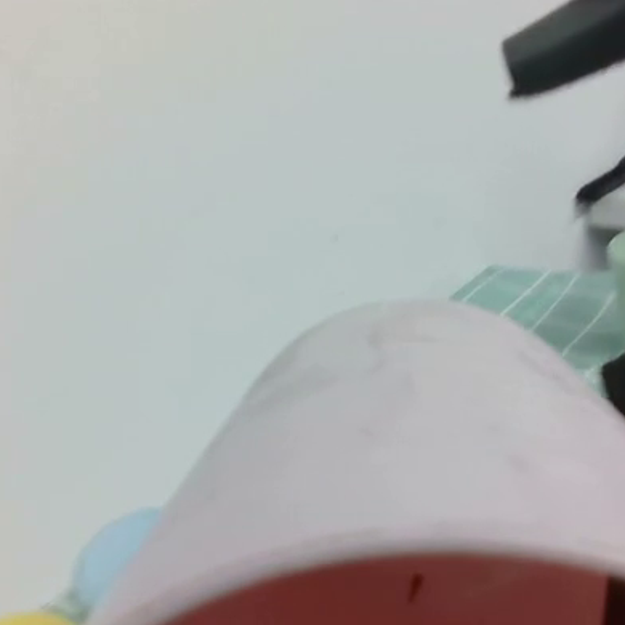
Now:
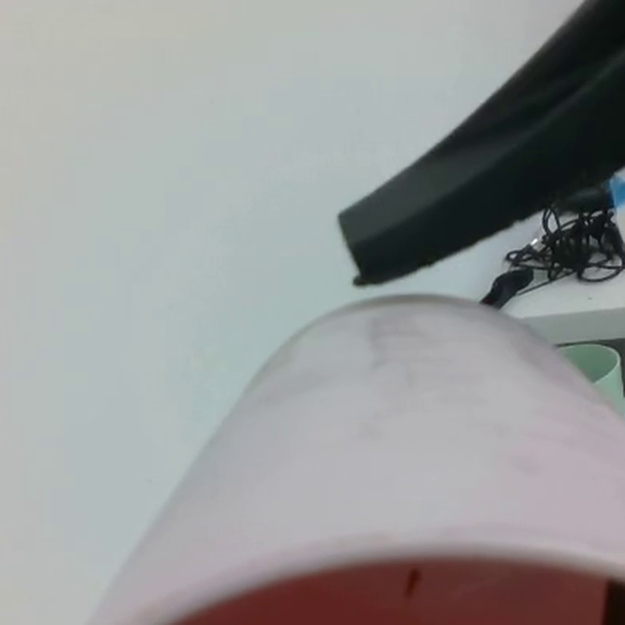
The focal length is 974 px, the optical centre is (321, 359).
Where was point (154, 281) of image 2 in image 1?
[294, 74]
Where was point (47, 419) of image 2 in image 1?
[177, 178]
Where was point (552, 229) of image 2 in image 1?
out of view
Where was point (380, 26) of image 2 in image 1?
out of view
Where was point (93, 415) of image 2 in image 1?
[218, 186]
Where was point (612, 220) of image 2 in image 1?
out of view
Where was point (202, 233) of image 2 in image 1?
[348, 38]
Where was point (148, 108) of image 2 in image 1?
out of view
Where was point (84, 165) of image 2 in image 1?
out of view
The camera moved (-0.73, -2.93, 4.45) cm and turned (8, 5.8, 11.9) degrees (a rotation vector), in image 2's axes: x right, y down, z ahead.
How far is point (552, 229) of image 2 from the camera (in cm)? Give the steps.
Match in image 1: out of view, so can't triangulate
Estimated depth ≈ 98.9 cm
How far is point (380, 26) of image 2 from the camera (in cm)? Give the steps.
Match in image 1: out of view, so can't triangulate
Estimated depth ≈ 71.7 cm
